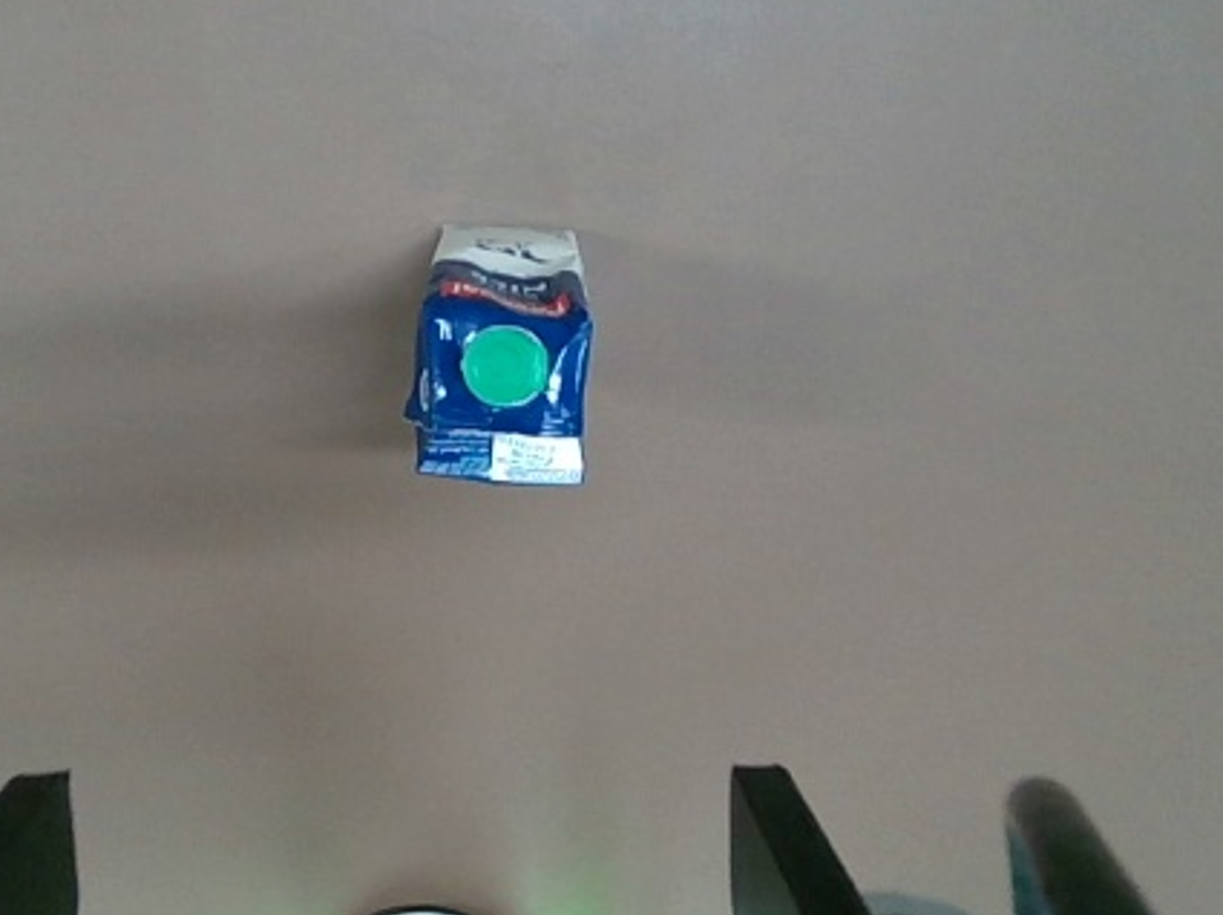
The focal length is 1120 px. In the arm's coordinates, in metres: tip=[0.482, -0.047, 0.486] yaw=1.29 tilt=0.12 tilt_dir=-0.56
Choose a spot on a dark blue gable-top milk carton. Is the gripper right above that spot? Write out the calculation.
Dark blue gable-top milk carton: at (505, 326)
Going straight down, the gripper lands at: (464, 364)
Gap right in the image: about 0.017 m
Gap up in the image: about 0.014 m
Image right, in the arm's axes = (cos(yaw), sin(yaw)) = (cos(1.29), sin(1.29)) = (0.277, 0.961)
Image up, in the arm's axes = (-sin(yaw), cos(yaw)) = (-0.961, 0.277)
Move = gap right * image right + gap up * image up = 0.017 * (0.277, 0.961) + 0.014 * (-0.961, 0.277) = (-0.009, 0.020) m
Target = tip + move = (0.482, -0.047) + (-0.009, 0.020) = (0.473, -0.027) m
Length of the move = sqrt((-0.009)^2 + 0.020^2) = 0.022 m
Lined up (within 0.02 m)? 0.022 >= 0.02, so no
